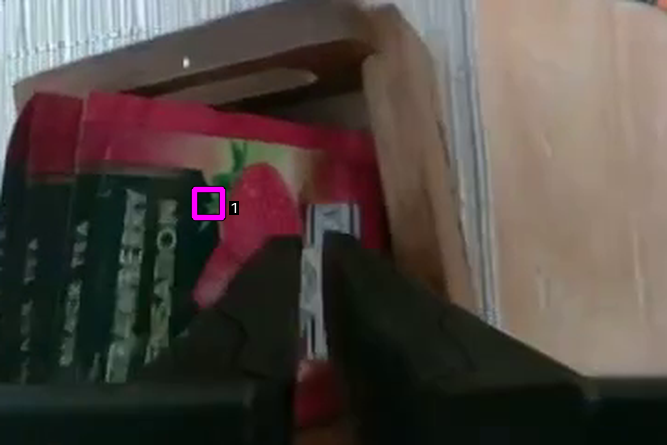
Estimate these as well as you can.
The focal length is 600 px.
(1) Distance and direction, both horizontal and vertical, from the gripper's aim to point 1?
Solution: left: 0.7 in, up: 0.3 in
